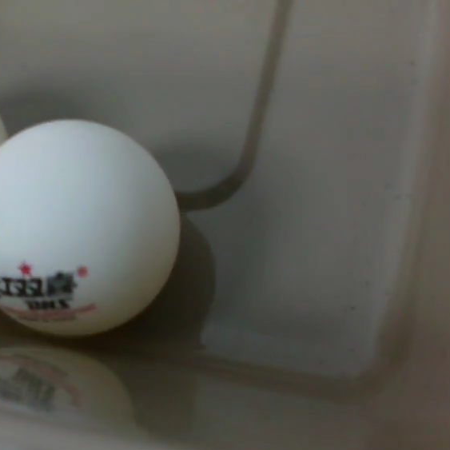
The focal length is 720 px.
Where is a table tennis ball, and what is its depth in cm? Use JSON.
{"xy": [69, 209], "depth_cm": 11.6}
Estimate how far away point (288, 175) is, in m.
0.15
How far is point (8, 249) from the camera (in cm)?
11.9
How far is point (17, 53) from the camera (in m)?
0.17
